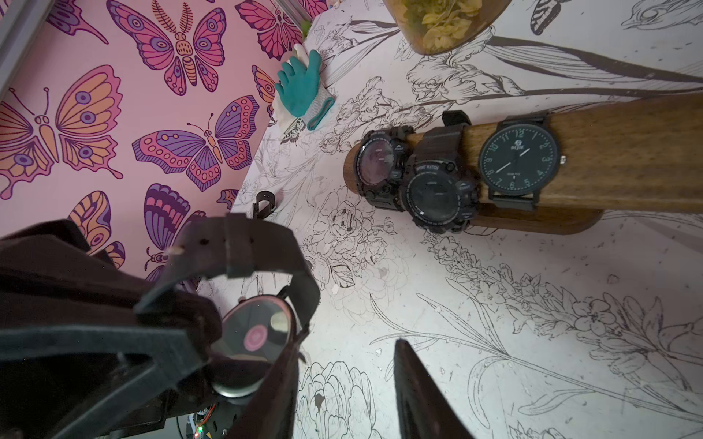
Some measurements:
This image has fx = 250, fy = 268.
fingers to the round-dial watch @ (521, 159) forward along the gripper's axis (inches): 3
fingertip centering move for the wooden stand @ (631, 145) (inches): right 5 / up 2
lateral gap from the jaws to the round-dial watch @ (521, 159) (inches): right 4
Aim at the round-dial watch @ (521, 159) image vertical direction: up
